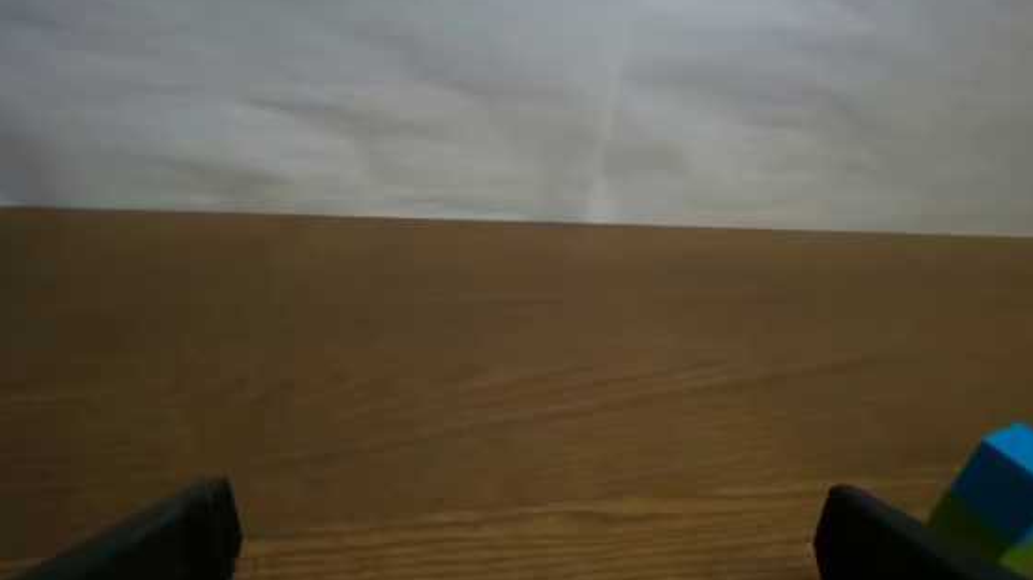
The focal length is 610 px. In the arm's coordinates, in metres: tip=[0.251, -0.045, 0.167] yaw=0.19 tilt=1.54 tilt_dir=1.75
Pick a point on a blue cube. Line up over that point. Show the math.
Blue cube: at (1024, 482)
Where the gripper would land: below the image
Gap right in the image ≈ 0.198 m
Gap up in the image ≈ 0.102 m
Image right, in the arm's axes = (cos(yaw), sin(yaw)) = (cos(0.19), sin(0.19)) = (0.982, 0.189)
Image up, in the arm's axes = (-sin(yaw), cos(yaw)) = (-0.189, 0.982)
Move = gap right × image right + gap up × image up = 0.198 × (0.982, 0.189) + 0.102 × (-0.189, 0.982) = (0.175, 0.138) m
Goal = tip + move = (0.251, -0.045) + (0.175, 0.138) = (0.426, 0.093) m
Distance to move = √(0.175² + 0.138²) = 0.223 m
Lined up to begin with (within 0.02 m)? 0.223 ≥ 0.02, so no
